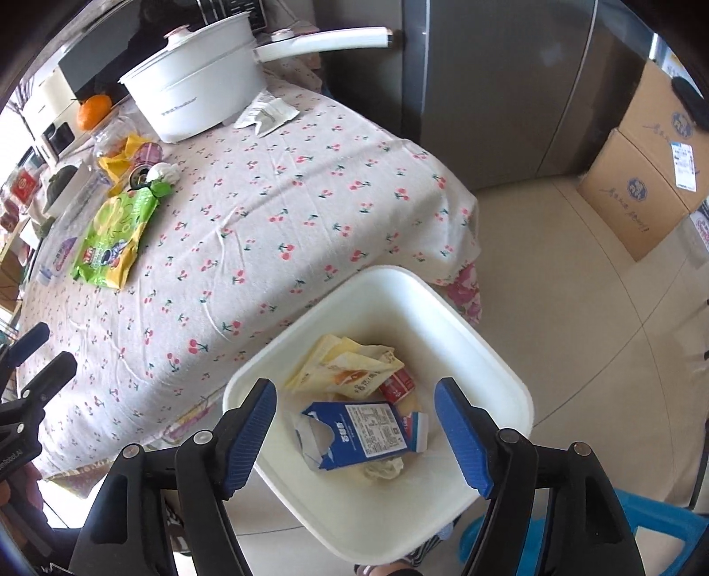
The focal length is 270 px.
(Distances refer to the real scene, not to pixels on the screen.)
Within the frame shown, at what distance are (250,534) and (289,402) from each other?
13.95 inches

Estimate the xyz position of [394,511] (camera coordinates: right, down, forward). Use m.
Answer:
(0.041, 0.214, 0.235)

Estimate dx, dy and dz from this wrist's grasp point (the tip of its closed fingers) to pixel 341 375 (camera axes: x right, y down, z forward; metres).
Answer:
(-0.019, 0.041, 0.197)

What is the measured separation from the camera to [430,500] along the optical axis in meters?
0.214

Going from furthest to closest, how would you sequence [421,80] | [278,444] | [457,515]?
[421,80] → [278,444] → [457,515]

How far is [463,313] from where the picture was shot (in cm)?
40.1

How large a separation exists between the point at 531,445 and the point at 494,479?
1.7 cm

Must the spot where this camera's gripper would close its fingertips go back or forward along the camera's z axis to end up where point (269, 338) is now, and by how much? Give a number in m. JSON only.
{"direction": "forward", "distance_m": 0.103}

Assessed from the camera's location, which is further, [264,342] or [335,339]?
[335,339]

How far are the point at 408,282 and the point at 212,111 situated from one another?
1.221 ft

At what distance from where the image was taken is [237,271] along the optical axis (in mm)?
207

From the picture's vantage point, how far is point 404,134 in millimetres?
426

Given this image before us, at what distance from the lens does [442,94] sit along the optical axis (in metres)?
0.304

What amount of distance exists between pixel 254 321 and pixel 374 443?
0.233 metres

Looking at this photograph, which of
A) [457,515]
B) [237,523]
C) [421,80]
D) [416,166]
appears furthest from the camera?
[237,523]

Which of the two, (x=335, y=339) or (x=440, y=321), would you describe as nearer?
(x=440, y=321)

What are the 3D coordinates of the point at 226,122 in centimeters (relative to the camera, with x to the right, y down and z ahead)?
(-20.2, -29.4, 31.4)

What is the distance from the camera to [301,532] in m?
0.373

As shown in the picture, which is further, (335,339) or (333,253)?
(335,339)

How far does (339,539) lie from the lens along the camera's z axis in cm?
17.4

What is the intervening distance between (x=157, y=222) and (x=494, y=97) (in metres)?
0.551

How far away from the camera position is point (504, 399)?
0.220 meters

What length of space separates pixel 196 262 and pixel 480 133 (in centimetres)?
50.8

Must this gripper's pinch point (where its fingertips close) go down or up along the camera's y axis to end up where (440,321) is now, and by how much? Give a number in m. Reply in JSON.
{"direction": "up", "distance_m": 0.027}

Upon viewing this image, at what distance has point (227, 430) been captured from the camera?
75mm

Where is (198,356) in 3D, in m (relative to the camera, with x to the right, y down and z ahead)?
(-0.128, 0.037, 0.193)

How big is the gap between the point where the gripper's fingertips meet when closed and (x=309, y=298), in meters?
0.116
